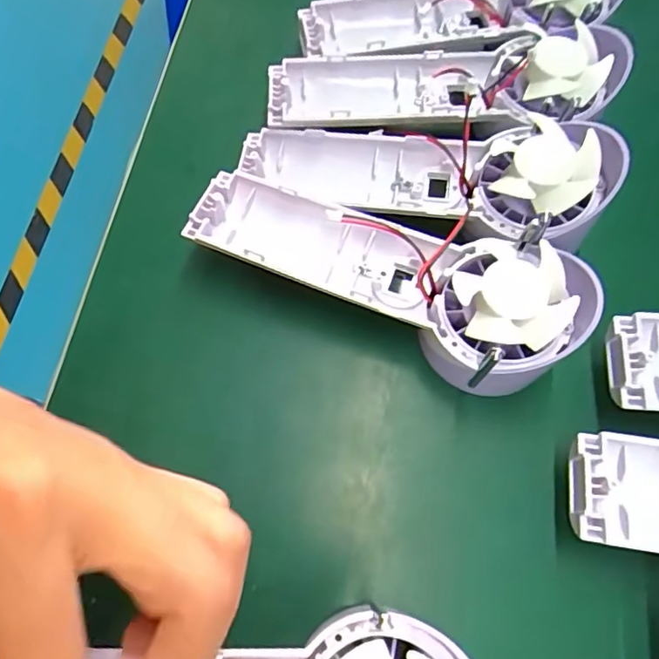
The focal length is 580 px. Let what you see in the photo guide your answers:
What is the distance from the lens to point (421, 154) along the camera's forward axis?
0.947 ft

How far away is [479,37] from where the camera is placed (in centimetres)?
31.6

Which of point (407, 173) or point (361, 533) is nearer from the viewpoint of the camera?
point (361, 533)

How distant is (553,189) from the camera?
0.834 feet

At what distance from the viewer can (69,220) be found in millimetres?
1483

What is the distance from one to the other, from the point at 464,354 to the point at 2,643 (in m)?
0.181

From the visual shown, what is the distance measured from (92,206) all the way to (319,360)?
54.83 inches

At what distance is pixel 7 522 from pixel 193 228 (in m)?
0.158

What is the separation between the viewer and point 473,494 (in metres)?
0.247

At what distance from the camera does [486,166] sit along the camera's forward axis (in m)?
0.281

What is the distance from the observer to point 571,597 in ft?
0.766

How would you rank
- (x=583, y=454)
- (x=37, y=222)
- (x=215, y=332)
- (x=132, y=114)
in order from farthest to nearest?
(x=132, y=114)
(x=37, y=222)
(x=215, y=332)
(x=583, y=454)

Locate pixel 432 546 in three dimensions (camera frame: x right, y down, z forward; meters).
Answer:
(0.043, 0.090, 0.242)

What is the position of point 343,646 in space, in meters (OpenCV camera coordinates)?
(0.005, 0.107, 0.198)

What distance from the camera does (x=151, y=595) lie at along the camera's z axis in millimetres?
148

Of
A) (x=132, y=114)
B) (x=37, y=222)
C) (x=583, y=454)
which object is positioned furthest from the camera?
(x=132, y=114)

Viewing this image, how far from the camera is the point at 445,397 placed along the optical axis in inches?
10.39

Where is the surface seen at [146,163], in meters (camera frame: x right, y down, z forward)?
(-0.095, -0.087, 0.302)

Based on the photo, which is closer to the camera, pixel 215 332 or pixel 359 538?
pixel 359 538

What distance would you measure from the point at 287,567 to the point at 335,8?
294 mm

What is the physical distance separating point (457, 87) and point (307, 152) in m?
0.088

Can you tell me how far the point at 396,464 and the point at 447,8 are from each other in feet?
0.830

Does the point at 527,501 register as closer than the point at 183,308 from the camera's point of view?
Yes
